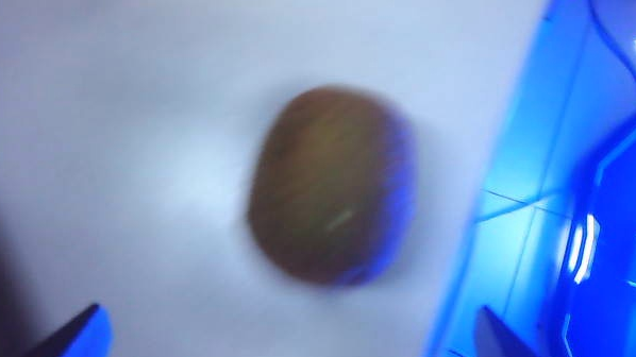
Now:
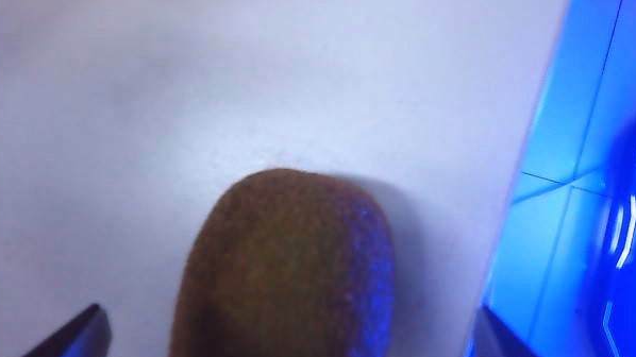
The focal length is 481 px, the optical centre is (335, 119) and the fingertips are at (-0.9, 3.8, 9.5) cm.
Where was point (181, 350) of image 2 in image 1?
[253, 208]
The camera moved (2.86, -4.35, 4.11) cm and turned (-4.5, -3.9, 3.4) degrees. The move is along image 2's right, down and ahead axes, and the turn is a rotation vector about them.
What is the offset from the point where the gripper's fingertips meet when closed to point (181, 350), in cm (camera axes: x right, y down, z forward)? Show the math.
In image 1: (253, 208)
Lens distortion: small
Corrected for the turn = (253, 208) rotated by (4.5, 3.9, -3.4) degrees = (291, 172)
Parallax in y = 172 − 350 = -178 px
Pixels from centre = 172 − 119 = 53 px
Depth = (focal length × move down − pixels from centre × move ahead) / parallax = (481 × (-4.35) − 53 × 4.11) / (-178) = (-2092.35 − 217.83) / (-178) = -2310.18 / (-178) = 13.0 cm
Right of the camera = (x − centre x) × depth / focal length = (181 − 335) × 13.0 / 481 = -4.2 cm
Down from the camera = (y − centre y) × depth / focal length = (350 − 119) × 13.0 / 481 = 6.2 cm
From the fingertips = (right, down, depth) − fingertips = (-4.2, 6.2, 13.0) − (-0.9, 3.8, 9.5) = (-3.3, 2.4, 3.5) cm
If I closed now, would that point be between the fingertips? no
